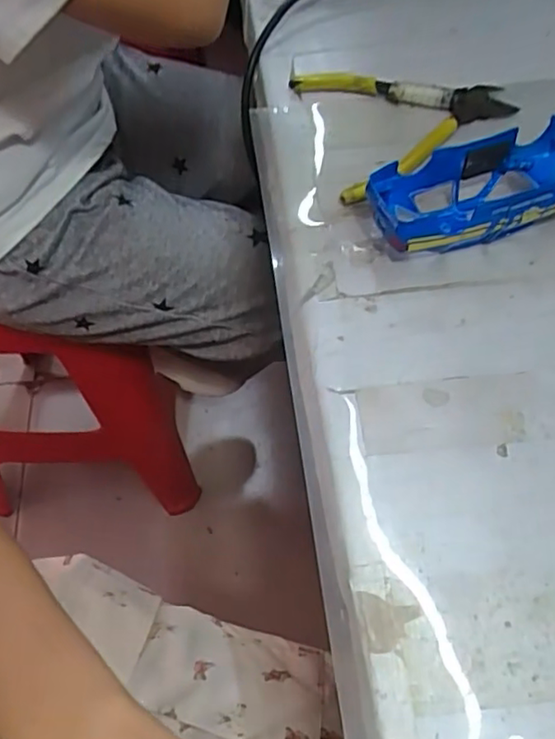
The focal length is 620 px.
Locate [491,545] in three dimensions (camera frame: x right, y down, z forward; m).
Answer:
(0.093, 0.077, 0.267)

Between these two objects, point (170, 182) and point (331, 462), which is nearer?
point (331, 462)

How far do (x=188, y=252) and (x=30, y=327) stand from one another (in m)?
0.191

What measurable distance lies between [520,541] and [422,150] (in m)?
0.263

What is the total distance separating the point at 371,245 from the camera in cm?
37.5

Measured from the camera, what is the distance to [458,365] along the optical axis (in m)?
0.323

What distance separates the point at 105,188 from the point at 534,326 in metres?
0.455

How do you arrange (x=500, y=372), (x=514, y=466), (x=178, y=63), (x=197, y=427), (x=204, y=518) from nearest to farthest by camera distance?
(x=514, y=466) < (x=500, y=372) < (x=178, y=63) < (x=204, y=518) < (x=197, y=427)

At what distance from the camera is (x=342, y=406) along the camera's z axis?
31.4 cm

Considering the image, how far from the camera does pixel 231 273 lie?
627 mm

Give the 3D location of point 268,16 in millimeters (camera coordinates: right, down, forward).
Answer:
(-8, -290, 540)

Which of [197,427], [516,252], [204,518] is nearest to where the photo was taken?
[516,252]

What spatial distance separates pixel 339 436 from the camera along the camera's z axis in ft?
0.994

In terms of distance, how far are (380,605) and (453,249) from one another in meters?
0.215

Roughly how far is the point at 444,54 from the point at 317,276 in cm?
27.9

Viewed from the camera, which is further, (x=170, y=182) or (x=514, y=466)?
(x=170, y=182)

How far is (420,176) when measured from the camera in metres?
0.379

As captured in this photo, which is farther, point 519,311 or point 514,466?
point 519,311

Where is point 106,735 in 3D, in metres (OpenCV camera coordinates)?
(-0.055, 0.117, 0.189)

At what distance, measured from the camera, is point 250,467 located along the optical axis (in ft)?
3.709

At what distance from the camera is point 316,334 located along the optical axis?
0.343 metres

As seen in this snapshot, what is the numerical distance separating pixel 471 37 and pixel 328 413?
1.283ft

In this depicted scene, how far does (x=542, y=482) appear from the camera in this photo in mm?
286
